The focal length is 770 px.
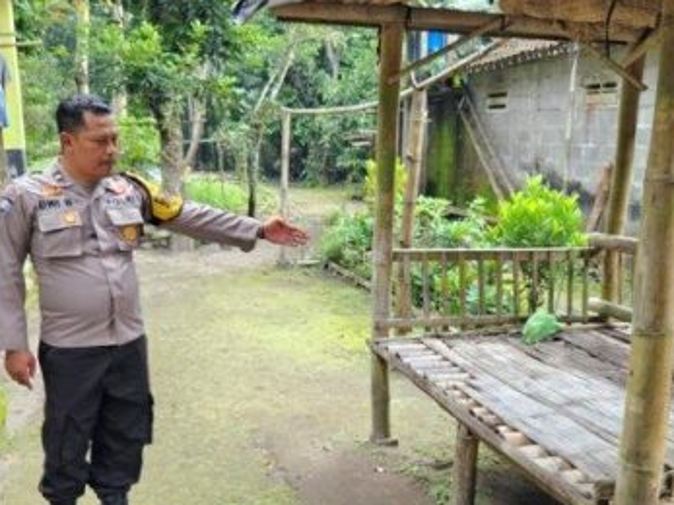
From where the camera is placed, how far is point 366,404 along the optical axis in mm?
5412

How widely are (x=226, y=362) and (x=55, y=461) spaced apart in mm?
3313

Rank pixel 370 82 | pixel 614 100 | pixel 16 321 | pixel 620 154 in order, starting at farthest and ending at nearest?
pixel 370 82 > pixel 614 100 > pixel 620 154 > pixel 16 321

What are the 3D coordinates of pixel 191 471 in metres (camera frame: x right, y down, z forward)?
(-0.81, 1.22, 4.30)

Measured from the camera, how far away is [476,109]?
44.0ft

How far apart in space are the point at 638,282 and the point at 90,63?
1024cm

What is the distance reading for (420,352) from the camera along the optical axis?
178 inches

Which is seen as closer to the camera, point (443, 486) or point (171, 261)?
point (443, 486)

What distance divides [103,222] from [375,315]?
2.14 metres

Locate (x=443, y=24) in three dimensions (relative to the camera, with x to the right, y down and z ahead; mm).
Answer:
(621, -1321, 4422)

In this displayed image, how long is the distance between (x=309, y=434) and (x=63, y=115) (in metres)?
2.68

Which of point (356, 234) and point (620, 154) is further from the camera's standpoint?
point (356, 234)

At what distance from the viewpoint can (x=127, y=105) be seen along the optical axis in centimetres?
1181

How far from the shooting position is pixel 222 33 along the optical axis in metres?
10.6

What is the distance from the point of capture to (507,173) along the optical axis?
12.3m

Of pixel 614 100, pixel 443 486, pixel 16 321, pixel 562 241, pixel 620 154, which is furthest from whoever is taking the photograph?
pixel 614 100

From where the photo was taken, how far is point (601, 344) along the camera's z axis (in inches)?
188

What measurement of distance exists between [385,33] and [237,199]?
10.1 m

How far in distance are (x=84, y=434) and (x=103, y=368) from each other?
0.28 metres

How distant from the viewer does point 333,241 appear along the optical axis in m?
10.3

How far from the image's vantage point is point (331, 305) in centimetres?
841

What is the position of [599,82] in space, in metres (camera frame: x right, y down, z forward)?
(3.40, -2.20, 9.79)

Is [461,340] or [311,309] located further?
[311,309]
